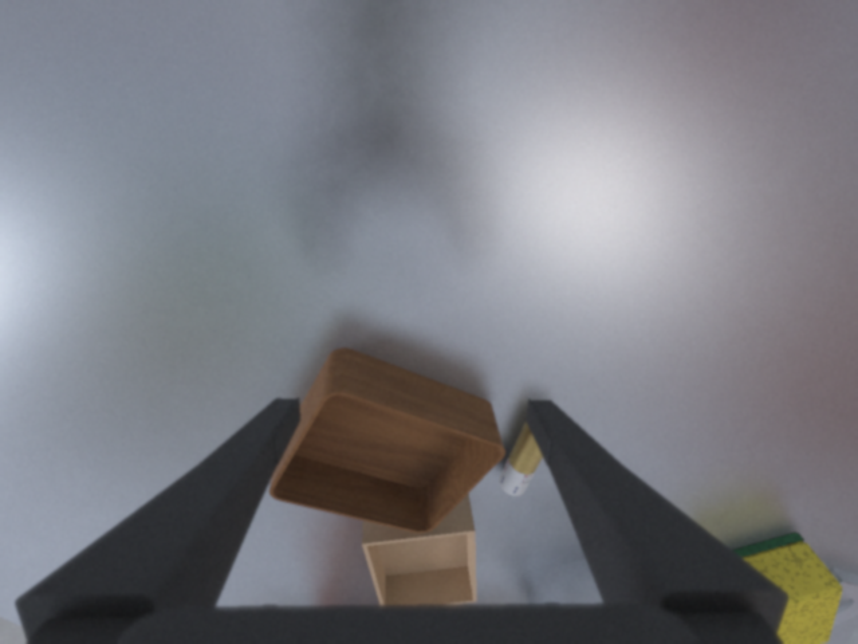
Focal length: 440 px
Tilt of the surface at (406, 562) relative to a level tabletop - 0°
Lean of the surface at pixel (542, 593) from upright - 9°
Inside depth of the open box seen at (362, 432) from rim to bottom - 0.024 m
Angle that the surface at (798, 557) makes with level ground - 90°
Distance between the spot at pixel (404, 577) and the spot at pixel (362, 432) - 0.136 m
